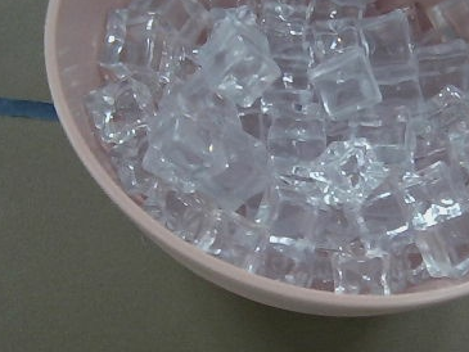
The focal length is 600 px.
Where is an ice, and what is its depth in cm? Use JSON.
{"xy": [343, 79], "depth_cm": 23.9}
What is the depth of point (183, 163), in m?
0.211
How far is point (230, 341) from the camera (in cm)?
25.3
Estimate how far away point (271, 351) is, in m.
0.254
